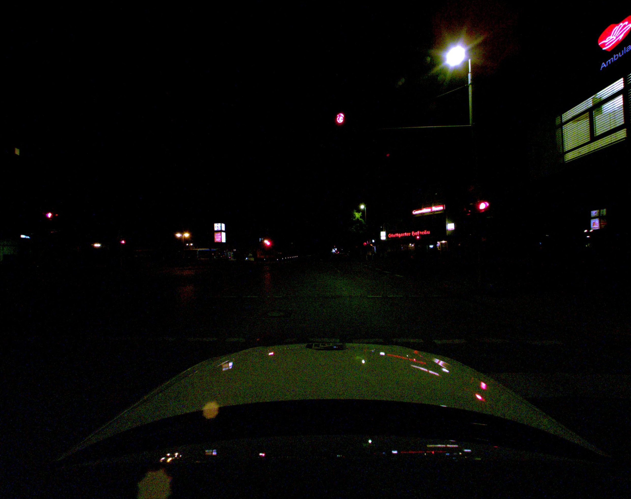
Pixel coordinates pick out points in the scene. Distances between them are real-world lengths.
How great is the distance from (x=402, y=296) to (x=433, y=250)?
31772mm

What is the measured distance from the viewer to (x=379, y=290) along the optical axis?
372 inches

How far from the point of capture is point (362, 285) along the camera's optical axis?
10953mm

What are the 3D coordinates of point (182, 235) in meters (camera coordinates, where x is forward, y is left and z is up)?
(29.61, 15.63, 1.56)

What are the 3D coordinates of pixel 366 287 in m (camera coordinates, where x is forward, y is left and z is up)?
(10.22, -2.10, -1.56)

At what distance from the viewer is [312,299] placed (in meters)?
7.84

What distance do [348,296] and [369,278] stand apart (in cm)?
589

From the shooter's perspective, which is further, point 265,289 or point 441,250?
point 441,250

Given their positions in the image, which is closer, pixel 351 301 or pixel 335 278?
pixel 351 301

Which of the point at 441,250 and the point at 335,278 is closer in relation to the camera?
the point at 335,278

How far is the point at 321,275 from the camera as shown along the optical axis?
1608cm

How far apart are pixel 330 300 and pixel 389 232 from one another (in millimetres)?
34695

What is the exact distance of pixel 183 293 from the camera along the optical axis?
987 centimetres

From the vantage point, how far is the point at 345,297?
7.99m

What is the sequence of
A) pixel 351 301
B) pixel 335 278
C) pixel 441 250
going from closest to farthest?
1. pixel 351 301
2. pixel 335 278
3. pixel 441 250

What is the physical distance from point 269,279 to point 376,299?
7.33 metres

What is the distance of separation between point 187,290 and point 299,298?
5488 millimetres

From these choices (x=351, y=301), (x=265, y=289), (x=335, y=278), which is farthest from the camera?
(x=335, y=278)

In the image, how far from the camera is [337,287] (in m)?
10.4

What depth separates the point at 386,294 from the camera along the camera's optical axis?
330 inches

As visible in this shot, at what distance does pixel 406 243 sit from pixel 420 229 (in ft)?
24.9

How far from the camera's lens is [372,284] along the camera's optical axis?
36.5 ft

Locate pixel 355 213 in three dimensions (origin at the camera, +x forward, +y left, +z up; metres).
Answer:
(37.82, -6.11, 5.44)
